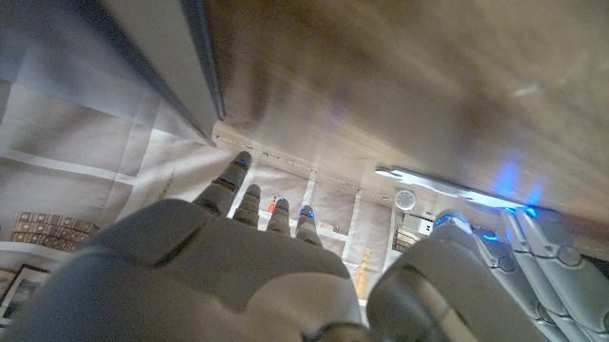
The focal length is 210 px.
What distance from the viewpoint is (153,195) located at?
0.480 m

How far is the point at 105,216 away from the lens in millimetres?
456

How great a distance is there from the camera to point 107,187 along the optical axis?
45.5 cm
